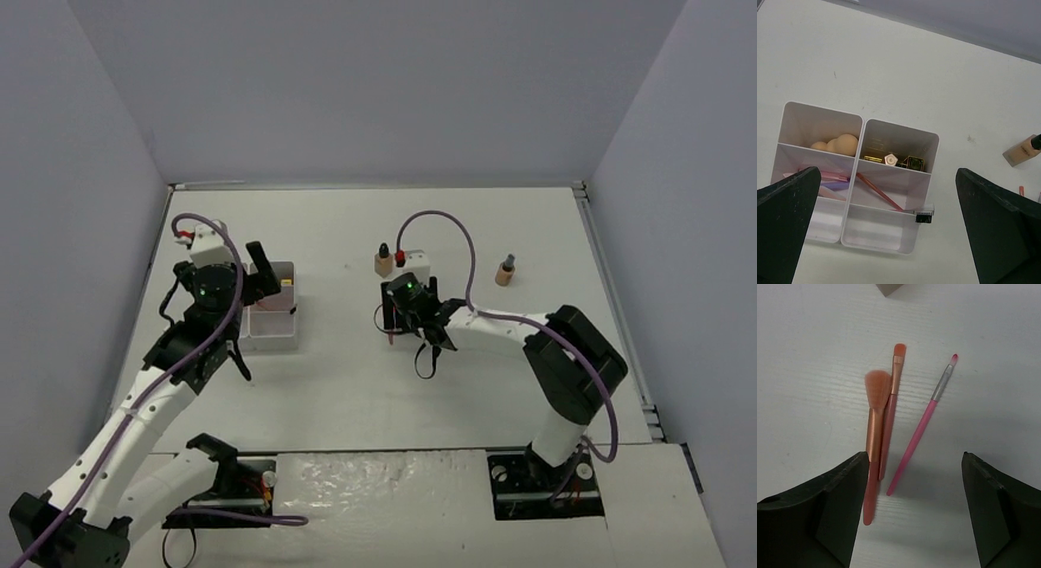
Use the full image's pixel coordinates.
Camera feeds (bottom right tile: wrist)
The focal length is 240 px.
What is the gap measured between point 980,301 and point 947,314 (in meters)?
0.026

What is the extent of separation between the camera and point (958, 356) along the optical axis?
6.81 inches

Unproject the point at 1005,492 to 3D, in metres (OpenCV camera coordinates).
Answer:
(0.037, 0.023, 0.079)

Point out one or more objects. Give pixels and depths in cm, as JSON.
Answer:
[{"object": "flat brush", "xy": [893, 396], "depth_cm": 17.6}, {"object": "fluffy brush", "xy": [872, 426], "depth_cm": 17.4}, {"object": "thin pink brush", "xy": [924, 422], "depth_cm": 17.6}]

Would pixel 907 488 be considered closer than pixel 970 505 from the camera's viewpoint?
No

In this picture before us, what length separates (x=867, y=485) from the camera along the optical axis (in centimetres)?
18.0

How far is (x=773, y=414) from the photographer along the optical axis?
193mm

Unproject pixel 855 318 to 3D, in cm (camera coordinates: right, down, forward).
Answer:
(-3.4, -8.3, 18.2)

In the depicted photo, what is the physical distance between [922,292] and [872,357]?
0.062 meters

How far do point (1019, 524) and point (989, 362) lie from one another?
0.135 m

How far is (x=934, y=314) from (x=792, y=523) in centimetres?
16.6

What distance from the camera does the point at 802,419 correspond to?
0.622ft

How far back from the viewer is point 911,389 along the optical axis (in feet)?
0.584

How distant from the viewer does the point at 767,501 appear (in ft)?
0.249

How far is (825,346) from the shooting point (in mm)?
186

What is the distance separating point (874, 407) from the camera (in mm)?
172

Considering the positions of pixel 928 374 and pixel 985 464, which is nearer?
pixel 985 464

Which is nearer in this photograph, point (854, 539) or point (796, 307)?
point (854, 539)
